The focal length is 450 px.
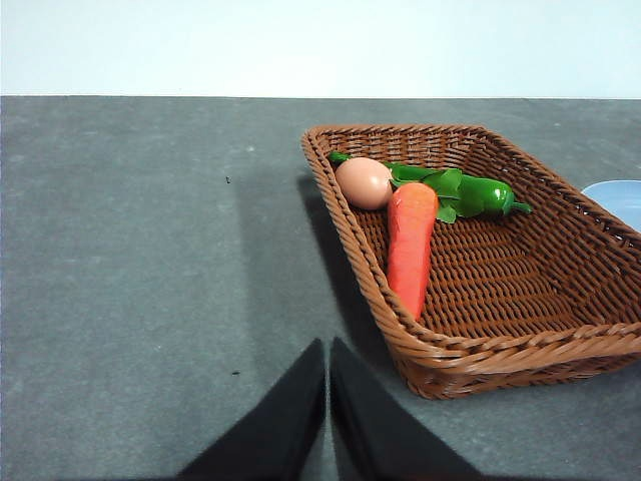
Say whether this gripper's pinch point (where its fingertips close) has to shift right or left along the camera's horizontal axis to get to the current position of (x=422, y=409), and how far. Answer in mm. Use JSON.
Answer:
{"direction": "right", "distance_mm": 51}

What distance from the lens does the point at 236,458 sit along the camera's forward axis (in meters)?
0.071

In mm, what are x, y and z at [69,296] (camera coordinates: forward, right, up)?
(308, -174, -37)

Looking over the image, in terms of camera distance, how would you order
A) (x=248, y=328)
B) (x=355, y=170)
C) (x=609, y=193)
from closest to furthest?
(x=248, y=328) < (x=355, y=170) < (x=609, y=193)

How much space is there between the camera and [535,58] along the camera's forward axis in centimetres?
76.7

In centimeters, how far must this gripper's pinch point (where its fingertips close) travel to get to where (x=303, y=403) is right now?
3.7

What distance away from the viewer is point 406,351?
8.12 inches

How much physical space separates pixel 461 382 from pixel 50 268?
0.954 feet

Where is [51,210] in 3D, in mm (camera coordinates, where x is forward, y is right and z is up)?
(394, -238, 26)

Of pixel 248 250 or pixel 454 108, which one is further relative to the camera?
pixel 454 108

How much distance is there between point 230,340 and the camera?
11.20 inches

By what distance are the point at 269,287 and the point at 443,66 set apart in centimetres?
56.7

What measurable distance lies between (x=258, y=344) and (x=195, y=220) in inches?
6.26

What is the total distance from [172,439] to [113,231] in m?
0.206

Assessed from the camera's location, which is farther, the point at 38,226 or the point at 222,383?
the point at 38,226

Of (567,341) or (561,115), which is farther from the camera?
(561,115)

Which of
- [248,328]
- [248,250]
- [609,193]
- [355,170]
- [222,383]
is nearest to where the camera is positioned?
[222,383]

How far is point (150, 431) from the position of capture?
23.0 cm

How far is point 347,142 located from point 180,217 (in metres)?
0.173

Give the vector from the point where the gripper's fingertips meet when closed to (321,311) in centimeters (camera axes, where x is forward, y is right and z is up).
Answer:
(18.8, -0.6, -1.8)

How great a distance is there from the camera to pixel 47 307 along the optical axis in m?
0.297

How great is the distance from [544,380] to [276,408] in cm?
22.5

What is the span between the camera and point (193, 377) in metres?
0.259

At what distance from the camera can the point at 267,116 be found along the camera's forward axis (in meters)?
0.640

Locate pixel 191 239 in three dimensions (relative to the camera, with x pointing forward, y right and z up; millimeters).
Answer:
(372, -111, 1)

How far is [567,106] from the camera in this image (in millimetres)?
785

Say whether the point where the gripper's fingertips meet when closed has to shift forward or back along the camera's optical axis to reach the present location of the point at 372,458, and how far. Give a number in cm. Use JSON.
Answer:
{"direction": "back", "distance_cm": 5.3}
